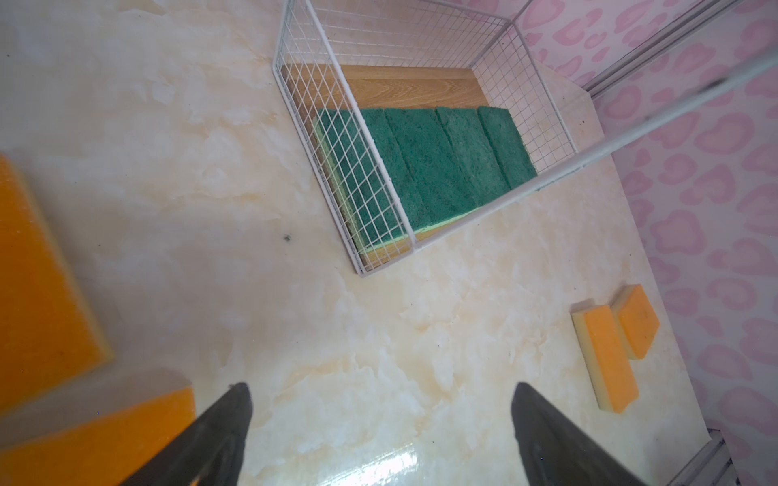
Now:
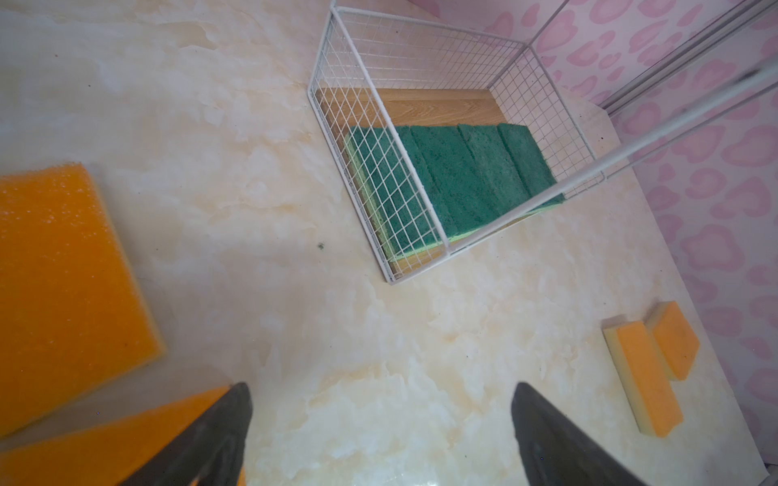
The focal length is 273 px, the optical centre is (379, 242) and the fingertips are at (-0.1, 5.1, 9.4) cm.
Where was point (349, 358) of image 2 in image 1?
[316, 353]
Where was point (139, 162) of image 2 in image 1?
[73, 147]
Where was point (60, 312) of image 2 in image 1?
out of view
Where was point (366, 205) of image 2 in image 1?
[335, 194]
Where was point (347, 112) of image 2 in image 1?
[314, 92]
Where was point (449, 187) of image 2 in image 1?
[424, 175]
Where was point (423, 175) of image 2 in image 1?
[396, 163]
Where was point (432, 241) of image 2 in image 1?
[400, 235]
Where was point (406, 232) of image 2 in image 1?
[375, 225]
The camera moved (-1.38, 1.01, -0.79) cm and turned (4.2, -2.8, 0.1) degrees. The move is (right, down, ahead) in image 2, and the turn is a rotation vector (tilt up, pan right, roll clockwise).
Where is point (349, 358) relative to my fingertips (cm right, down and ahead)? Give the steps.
In image 1: (316, 353)
Lens distortion: small
Without the rotation = (316, 353) rotated by (-4.2, 2.8, -0.1) degrees = (328, 376)
Parallax in x = 328 - 349 = -21 px
Pixels from centre = 328 - 379 = -51 px
Depth = (focal length × move right - pixels from centre × move ahead) / parallax = (273 × (-1.38) - (-51) × (-0.79)) / (-21) = (-376.74 - 40.29) / (-21) = -417.03 / (-21) = 19.9 cm
Right of the camera ≈ -2.2 cm
Down from the camera ≈ 7.9 cm
Offset = (right, down, depth) - fingertips = (-2.2, 7.9, 19.9) - (-0.1, 5.1, 9.4) = (-2.1, 2.8, 10.5) cm
Is that point where the fingertips would close? no
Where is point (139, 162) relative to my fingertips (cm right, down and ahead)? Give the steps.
In image 1: (73, 147)
Lens distortion: small
Without the rotation = (73, 147) rotated by (-4.2, 2.8, -0.1) degrees = (107, 174)
Parallax in x = 107 - 139 = -32 px
Pixels from centre = 107 - 379 = -272 px
Depth = (focal length × move right - pixels from centre × move ahead) / parallax = (273 × (-1.38) - (-272) × (-0.79)) / (-32) = (-376.74 - 214.88) / (-32) = -591.62 / (-32) = 18.5 cm
Right of the camera ≈ -16.3 cm
Down from the camera ≈ -5.1 cm
Offset = (right, down, depth) - fingertips = (-16.3, -5.1, 18.5) - (-0.1, 5.1, 9.4) = (-16.2, -10.2, 9.1) cm
Is that point where the fingertips would close? no
